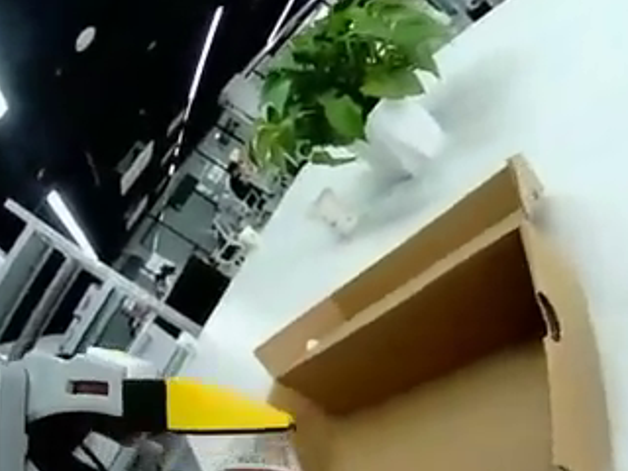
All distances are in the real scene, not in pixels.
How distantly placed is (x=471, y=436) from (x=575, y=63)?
0.469 metres

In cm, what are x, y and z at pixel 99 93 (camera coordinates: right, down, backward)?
(-199.6, -145.1, -345.5)

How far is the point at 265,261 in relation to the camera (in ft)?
4.359

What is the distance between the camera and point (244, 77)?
220.63 inches

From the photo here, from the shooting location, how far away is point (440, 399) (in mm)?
316

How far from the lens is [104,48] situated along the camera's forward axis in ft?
10.020

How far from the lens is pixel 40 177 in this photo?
10.792 feet

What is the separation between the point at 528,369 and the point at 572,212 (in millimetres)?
149

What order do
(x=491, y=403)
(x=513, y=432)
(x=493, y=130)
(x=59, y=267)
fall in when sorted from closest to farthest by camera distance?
(x=513, y=432)
(x=491, y=403)
(x=493, y=130)
(x=59, y=267)

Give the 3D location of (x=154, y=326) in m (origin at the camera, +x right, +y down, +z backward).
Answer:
(-0.898, 0.506, -2.172)

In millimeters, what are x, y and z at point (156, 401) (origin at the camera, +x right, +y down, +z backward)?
(-60, 63, -141)

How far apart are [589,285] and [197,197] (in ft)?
18.219

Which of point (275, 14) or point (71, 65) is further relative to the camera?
point (275, 14)

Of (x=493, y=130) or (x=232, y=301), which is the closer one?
(x=493, y=130)

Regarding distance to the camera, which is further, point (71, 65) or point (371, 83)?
point (71, 65)

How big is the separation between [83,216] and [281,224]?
415.1cm

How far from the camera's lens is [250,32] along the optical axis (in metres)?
5.584

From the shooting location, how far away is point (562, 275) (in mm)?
220

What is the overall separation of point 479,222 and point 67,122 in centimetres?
385.3

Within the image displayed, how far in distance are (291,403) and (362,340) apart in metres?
0.117

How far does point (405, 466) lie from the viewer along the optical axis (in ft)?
0.956

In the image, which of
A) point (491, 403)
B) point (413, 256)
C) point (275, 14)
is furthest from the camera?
point (275, 14)

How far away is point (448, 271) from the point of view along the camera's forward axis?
270 mm
